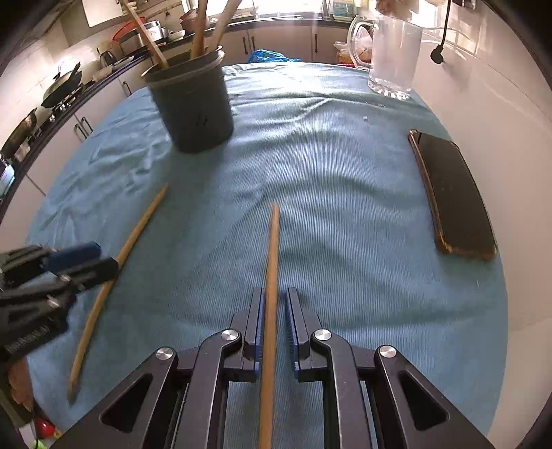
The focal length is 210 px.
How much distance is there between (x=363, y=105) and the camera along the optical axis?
0.751ft

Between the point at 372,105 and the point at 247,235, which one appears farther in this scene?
the point at 372,105

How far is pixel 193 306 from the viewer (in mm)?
129

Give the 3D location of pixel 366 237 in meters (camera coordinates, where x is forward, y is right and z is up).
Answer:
(0.142, 0.068, 0.001)

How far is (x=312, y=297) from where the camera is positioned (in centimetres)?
12.6

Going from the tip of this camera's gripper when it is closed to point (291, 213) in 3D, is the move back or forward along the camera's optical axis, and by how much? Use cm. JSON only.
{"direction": "forward", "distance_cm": 2.7}

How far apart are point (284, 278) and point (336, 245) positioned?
0.043 meters

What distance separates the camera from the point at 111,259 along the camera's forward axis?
0.125 meters

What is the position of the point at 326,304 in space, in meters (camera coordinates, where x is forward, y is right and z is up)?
(0.124, 0.034, -0.040)

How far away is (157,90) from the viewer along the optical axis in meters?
0.132

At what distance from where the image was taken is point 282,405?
0.095 meters

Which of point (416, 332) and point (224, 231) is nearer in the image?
point (416, 332)

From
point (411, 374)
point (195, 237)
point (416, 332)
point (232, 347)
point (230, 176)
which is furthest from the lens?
point (230, 176)

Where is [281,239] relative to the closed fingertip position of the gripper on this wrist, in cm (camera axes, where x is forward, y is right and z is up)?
(1.8, 0.5, 3.6)

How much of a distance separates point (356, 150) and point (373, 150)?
19 millimetres

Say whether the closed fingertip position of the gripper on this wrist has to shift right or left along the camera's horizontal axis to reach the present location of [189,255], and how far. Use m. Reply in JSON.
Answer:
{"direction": "left", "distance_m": 0.061}

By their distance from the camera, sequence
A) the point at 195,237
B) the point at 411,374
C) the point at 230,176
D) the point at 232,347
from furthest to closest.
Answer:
the point at 230,176 → the point at 195,237 → the point at 232,347 → the point at 411,374

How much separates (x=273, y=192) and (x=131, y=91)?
4.742ft

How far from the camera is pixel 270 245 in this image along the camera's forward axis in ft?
0.476

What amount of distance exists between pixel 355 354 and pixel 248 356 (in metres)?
0.043

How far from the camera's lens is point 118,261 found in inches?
5.69

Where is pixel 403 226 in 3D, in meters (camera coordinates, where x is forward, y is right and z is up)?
(0.143, 0.103, 0.009)

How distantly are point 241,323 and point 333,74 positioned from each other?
0.421 metres

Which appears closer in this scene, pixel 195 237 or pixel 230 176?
pixel 195 237

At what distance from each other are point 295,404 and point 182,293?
10.3cm

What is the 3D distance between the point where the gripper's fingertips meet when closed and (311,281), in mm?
26

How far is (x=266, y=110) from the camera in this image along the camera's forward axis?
23.1 centimetres
